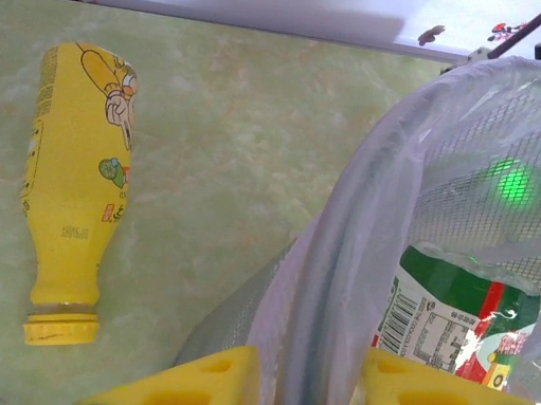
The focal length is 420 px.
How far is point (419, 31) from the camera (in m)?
0.59
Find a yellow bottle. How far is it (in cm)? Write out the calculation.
Location: (69, 184)
Edge pixels: (60, 343), (88, 44)
Size in pixels = √((88 − 60)² + (343 − 44)²) = 300 px
Physical size ≈ 20.5 cm
Distance from the camera = focal length × physical size / size in pixels = 420 × 20.5 / 300 = 28.7 cm
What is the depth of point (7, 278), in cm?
28.9
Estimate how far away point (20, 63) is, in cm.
34.9
